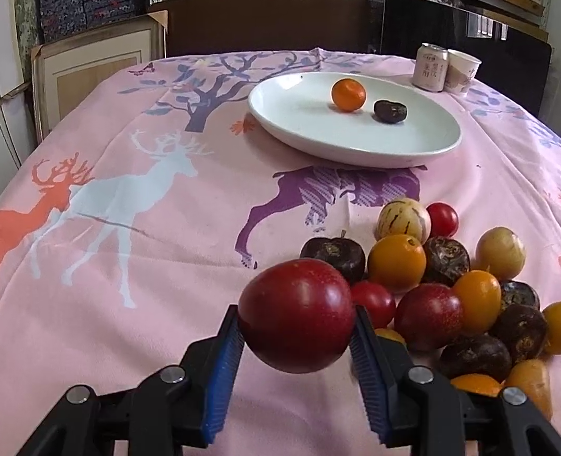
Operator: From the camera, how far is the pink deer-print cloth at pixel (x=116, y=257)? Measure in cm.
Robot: 21.1 cm
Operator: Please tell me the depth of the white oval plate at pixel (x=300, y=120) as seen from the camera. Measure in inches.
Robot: 14.6 in
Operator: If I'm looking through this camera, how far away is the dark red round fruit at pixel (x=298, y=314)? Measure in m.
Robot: 0.096 m
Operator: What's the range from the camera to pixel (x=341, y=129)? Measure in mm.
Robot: 359 mm
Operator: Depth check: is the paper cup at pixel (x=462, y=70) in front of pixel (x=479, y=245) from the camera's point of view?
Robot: No
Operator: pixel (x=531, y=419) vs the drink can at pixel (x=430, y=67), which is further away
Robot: The drink can at pixel (x=430, y=67)
